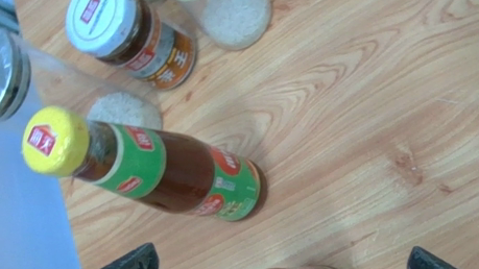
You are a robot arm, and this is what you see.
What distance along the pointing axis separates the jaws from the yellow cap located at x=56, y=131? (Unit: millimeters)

72

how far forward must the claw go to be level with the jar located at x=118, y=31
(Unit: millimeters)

226

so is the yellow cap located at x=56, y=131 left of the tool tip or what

Yes.

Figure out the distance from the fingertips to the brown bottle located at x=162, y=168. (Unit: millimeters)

131

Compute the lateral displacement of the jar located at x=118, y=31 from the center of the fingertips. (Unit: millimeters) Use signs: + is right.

-125

